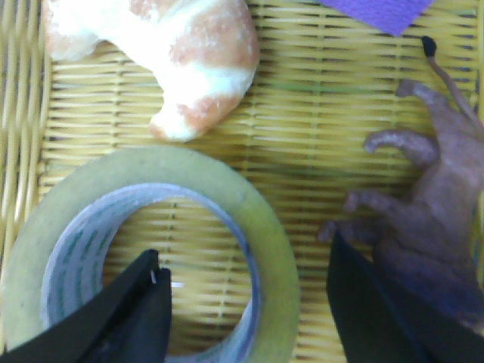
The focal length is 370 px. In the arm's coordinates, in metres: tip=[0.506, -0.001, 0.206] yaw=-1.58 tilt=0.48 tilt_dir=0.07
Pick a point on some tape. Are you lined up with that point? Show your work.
Tape: pixel (54, 268)
Spot straight below the gripper: (251, 265)
Gap right in the picture: about -0.076 m
Gap up in the picture: about 0.000 m
Picture right, in the arm's axes = (cos(yaw), sin(yaw)) = (cos(-1.58), sin(-1.58)) = (-0.009, -1.000)
Picture up, in the arm's axes = (-sin(yaw), cos(yaw)) = (1.000, -0.009)
Move = gap right * picture right + gap up * picture up = -0.076 * (-0.009, -1.000) + 0.000 * (1.000, -0.009) = (0.001, 0.076) m
Target = tip + move = (0.506, -0.001) + (0.001, 0.076) = (0.507, 0.075) m
Distance to move = sqrt(0.001^2 + 0.076^2) = 0.076 m
Lined up (within 0.02 m)? 0.076 >= 0.02, so no
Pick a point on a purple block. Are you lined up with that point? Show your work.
Purple block: pixel (392, 15)
Spot straight below the gripper: (251, 265)
Gap right in the picture: about 0.065 m
Gap up in the picture: about 0.108 m
Picture right, in the arm's axes = (cos(yaw), sin(yaw)) = (cos(-1.58), sin(-1.58)) = (-0.009, -1.000)
Picture up, in the arm's axes = (-sin(yaw), cos(yaw)) = (1.000, -0.009)
Move = gap right * picture right + gap up * picture up = 0.065 * (-0.009, -1.000) + 0.108 * (1.000, -0.009) = (0.107, -0.066) m
Target = tip + move = (0.506, -0.001) + (0.107, -0.066) = (0.613, -0.067) m
Distance to move = sqrt(0.107^2 + (-0.066)^2) = 0.126 m
Lined up (within 0.02 m)? 0.126 >= 0.02, so no
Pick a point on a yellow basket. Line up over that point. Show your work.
Yellow basket: pixel (330, 72)
Spot straight below the gripper: (251, 265)
Gap right in the picture: about 0.041 m
Gap up in the picture: about 0.092 m
Picture right, in the arm's axes = (cos(yaw), sin(yaw)) = (cos(-1.58), sin(-1.58)) = (-0.009, -1.000)
Picture up, in the arm's axes = (-sin(yaw), cos(yaw)) = (1.000, -0.009)
Move = gap right * picture right + gap up * picture up = 0.041 * (-0.009, -1.000) + 0.092 * (1.000, -0.009) = (0.092, -0.042) m
Target = tip + move = (0.506, -0.001) + (0.092, -0.042) = (0.598, -0.043) m
Distance to move = sqrt(0.092^2 + (-0.042)^2) = 0.101 m
Lined up to begin with (within 0.02 m)? 0.101 >= 0.02, so no
